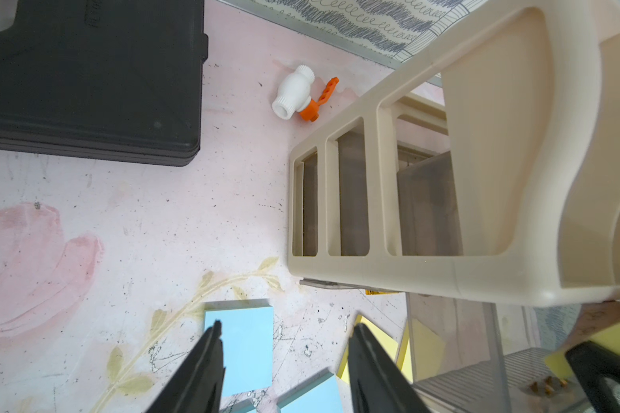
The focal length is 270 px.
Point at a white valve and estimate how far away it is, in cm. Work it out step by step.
Pixel: (293, 95)
Edge pixels: (275, 113), (314, 74)
Size in pixels = √((314 - 275)² + (113 - 74)²) = 55 px
Real size ≈ 7.5 cm
Distance = focal length × real size / size in pixels = 270 × 7.5 / 55 = 36.8 cm
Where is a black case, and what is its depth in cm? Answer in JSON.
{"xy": [83, 82], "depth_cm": 21.8}
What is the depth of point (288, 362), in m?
0.314
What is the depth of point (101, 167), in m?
0.268
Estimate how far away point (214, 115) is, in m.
0.333
